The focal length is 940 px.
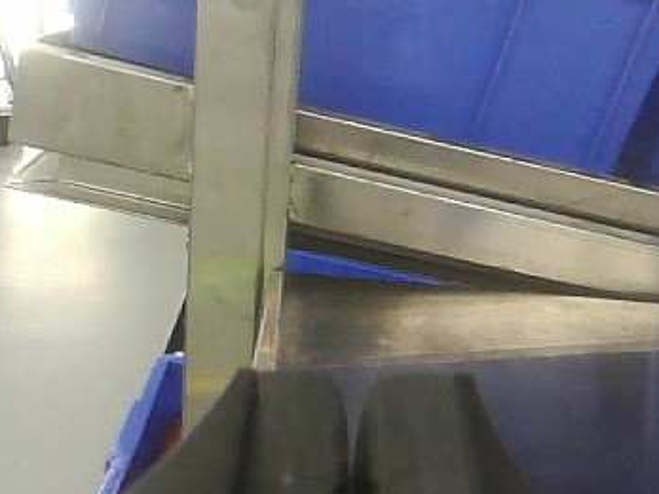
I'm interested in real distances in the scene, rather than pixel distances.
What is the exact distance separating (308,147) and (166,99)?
100 mm

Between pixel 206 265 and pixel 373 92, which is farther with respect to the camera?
pixel 373 92

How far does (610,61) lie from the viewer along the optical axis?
71.7cm

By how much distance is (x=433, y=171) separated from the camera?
0.652 meters

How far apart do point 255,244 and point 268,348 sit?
119mm

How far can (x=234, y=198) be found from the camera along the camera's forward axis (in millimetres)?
594

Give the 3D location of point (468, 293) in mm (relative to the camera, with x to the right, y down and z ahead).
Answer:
(91, 30, 617)

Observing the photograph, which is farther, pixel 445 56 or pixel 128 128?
pixel 445 56

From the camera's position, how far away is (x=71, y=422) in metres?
1.737

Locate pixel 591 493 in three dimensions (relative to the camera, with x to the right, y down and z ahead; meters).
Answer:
(0.113, 0.106, 0.411)

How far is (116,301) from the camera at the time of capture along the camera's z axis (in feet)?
7.455

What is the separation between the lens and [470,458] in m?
0.094

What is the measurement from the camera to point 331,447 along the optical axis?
0.328ft

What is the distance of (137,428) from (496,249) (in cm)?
49.7

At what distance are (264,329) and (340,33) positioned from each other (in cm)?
26.9

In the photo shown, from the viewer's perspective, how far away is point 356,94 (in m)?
0.707

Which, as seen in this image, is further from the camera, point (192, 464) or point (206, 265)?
point (206, 265)

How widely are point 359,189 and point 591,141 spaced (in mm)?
232

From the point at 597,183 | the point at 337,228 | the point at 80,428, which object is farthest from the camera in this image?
the point at 80,428

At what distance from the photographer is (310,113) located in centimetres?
63.6

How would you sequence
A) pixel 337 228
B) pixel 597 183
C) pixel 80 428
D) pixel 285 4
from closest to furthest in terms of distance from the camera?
pixel 285 4, pixel 337 228, pixel 597 183, pixel 80 428

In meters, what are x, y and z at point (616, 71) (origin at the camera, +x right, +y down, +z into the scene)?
(0.219, -0.135, 0.720)

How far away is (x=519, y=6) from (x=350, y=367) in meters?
0.340
